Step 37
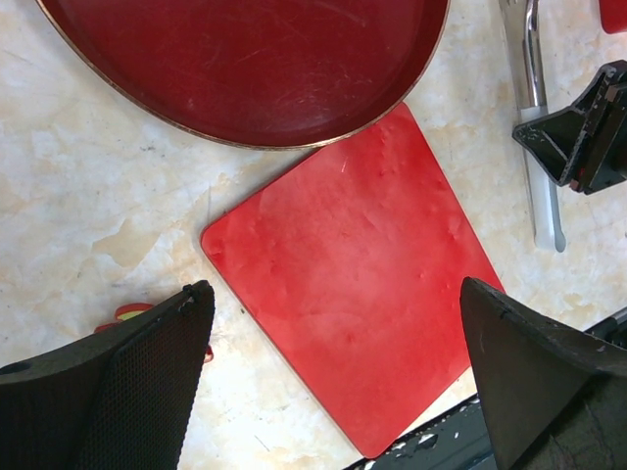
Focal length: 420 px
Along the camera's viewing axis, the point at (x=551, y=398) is 8.3 centimetres out.
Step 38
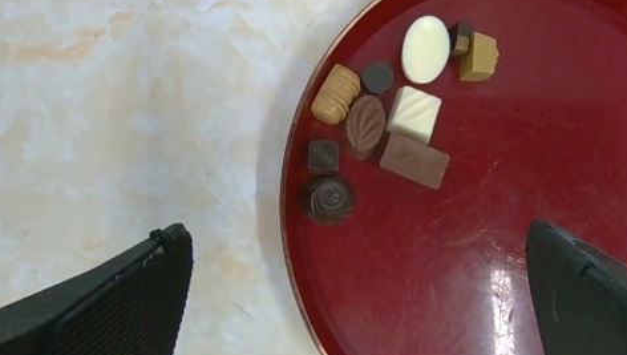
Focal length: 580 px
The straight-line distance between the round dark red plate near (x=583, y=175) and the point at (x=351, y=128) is 14.9 centimetres.
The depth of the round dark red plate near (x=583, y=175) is 34.1 centimetres.
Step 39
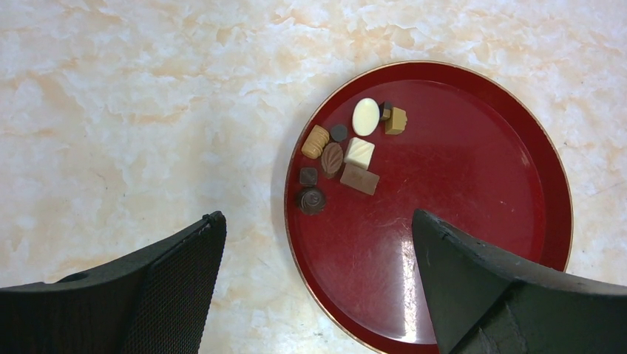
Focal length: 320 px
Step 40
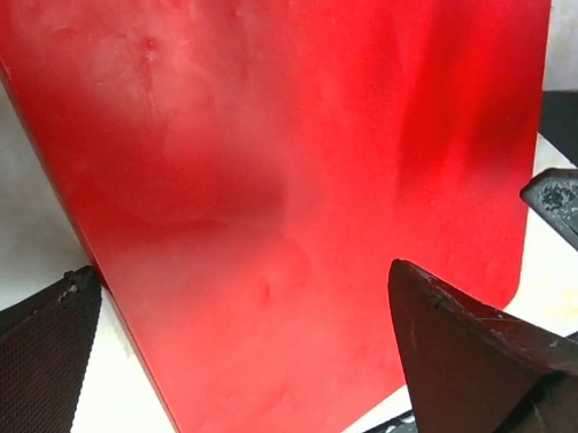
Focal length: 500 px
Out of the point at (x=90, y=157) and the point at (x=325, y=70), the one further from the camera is the point at (x=325, y=70).
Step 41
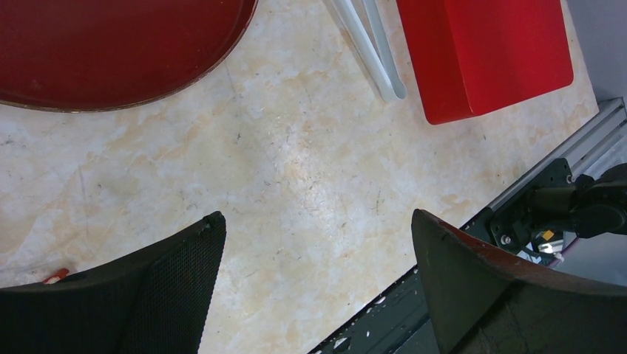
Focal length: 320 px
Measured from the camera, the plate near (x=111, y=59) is 26.2 centimetres away.
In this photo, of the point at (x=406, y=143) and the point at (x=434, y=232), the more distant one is the point at (x=406, y=143).
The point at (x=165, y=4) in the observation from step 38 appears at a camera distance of 33.7 centimetres.
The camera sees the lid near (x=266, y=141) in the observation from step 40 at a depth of 15.5 centimetres.
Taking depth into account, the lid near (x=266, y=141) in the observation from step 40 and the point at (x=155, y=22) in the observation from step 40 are 5.0 centimetres apart.
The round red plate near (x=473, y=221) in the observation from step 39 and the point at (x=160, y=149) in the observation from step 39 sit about 33.4 centimetres from each other.
